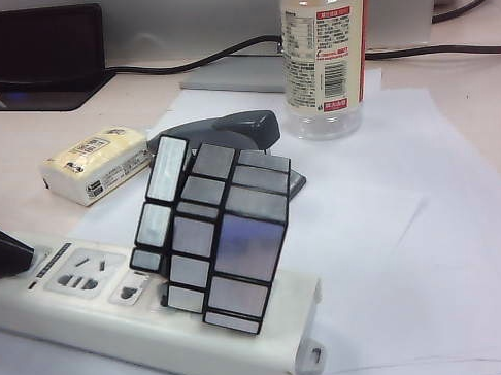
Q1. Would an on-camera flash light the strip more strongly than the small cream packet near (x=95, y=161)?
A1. Yes.

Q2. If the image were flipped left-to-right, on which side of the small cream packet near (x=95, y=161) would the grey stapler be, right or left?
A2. Left.

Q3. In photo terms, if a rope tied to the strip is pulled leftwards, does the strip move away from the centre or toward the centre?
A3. Away from the centre.

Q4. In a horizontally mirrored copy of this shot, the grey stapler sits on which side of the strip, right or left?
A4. Left.

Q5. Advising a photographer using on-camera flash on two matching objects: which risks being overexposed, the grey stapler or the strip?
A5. The strip.

